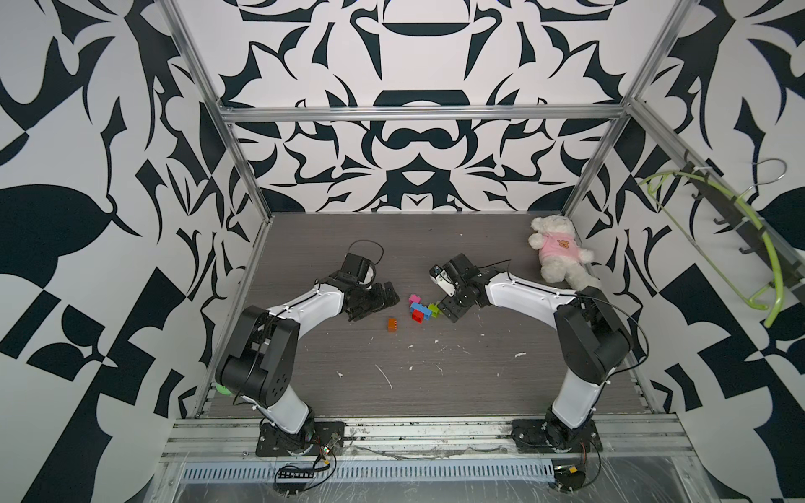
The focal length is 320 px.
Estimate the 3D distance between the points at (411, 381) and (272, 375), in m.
0.478
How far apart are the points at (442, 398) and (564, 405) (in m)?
0.298
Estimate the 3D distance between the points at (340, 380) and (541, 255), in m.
0.718
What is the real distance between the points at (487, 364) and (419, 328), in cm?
21.1
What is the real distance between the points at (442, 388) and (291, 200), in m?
0.853
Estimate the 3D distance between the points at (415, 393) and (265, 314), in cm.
49.4
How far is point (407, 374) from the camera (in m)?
0.857
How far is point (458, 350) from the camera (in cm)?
89.4
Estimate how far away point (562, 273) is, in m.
0.930
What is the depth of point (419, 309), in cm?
94.5
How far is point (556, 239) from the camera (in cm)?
102.4
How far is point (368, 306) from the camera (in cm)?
81.6
